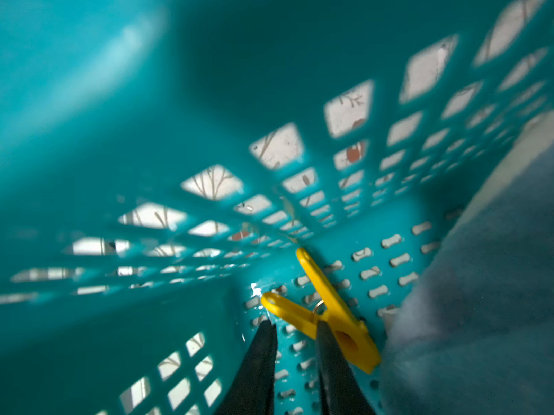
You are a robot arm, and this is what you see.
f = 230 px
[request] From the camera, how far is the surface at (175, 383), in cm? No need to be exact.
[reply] Estimated at 9 centimetres.
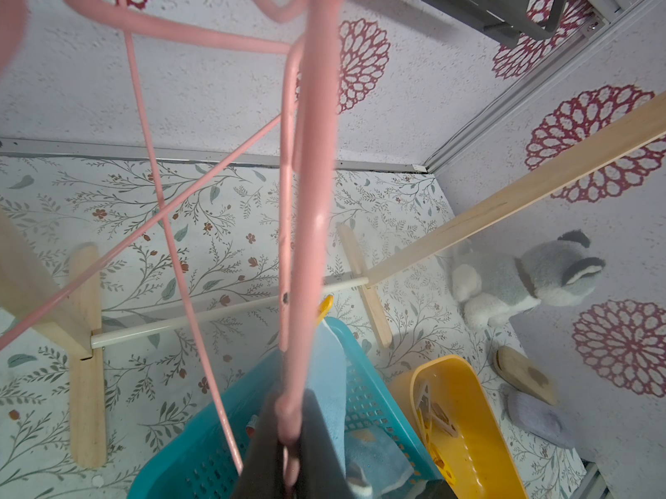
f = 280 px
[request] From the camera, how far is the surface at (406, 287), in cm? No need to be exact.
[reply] Estimated at 57 centimetres.
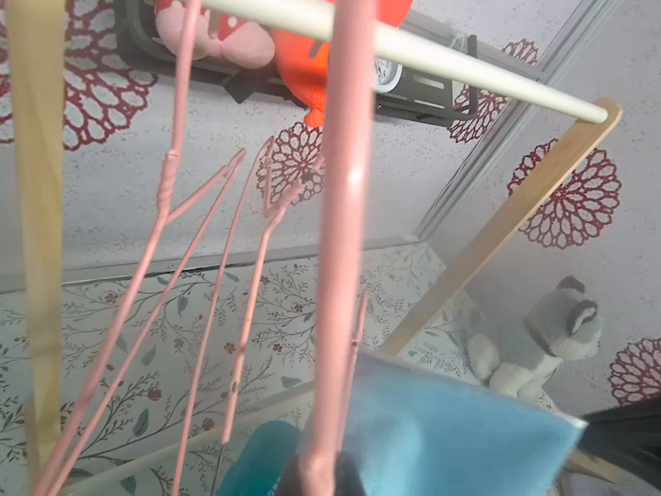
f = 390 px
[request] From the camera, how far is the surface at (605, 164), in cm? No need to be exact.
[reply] Estimated at 73 centimetres.
